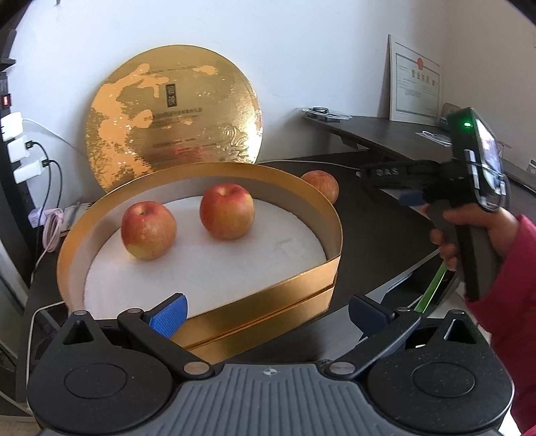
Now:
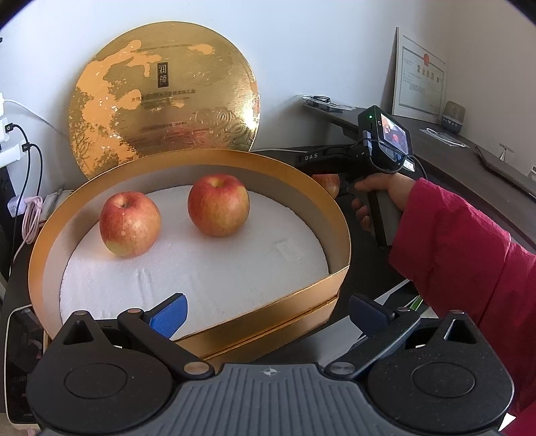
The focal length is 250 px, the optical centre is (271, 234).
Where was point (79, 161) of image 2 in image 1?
[98, 176]
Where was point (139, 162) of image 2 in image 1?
[154, 175]
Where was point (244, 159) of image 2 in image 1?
[250, 170]
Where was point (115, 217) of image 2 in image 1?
[135, 223]
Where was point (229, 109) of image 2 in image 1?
[234, 125]
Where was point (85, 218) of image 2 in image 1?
[106, 226]
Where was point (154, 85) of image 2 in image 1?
[164, 104]
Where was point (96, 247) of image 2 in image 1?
[117, 251]
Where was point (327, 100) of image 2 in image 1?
[326, 110]
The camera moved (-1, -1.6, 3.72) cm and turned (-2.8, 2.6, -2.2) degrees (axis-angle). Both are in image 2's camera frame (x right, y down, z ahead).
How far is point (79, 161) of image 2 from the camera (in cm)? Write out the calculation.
In image 1: (98, 176)
Lens distortion: too large to triangulate
Depth ≈ 32.6 cm
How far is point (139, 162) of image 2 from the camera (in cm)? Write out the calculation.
In image 1: (154, 175)
Lens distortion: too large to triangulate
Depth ≈ 35.7 cm
